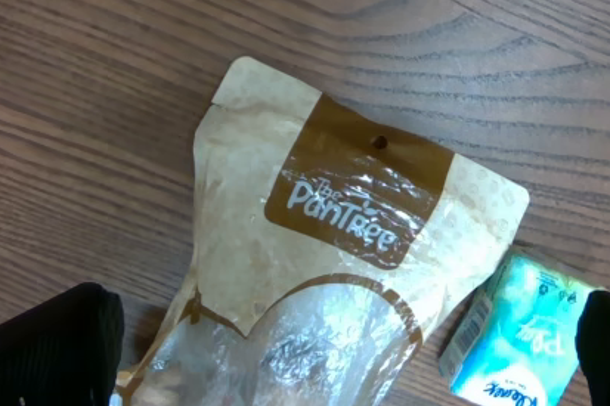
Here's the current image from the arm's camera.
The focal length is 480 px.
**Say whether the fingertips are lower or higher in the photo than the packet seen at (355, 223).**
lower

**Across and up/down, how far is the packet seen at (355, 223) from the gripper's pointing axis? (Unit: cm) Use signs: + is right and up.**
0.5, -5.6

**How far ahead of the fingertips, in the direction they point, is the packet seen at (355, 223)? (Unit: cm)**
10.9

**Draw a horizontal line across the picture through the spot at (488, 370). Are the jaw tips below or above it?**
above

